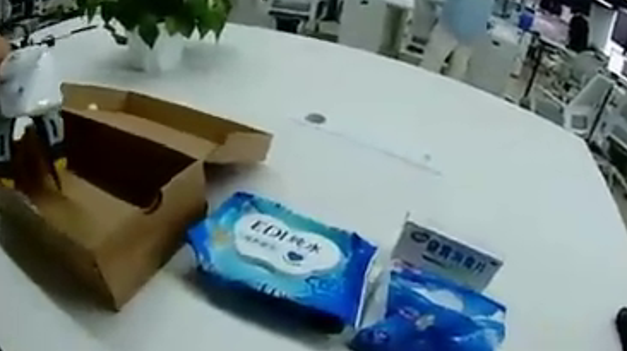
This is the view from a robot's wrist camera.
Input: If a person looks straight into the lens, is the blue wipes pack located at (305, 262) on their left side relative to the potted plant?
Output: yes
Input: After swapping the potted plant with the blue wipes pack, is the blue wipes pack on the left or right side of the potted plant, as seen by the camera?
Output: left
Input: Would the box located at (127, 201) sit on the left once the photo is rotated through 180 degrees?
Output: no
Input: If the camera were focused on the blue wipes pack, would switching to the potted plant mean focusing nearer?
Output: no
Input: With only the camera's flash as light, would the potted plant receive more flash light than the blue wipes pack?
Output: no
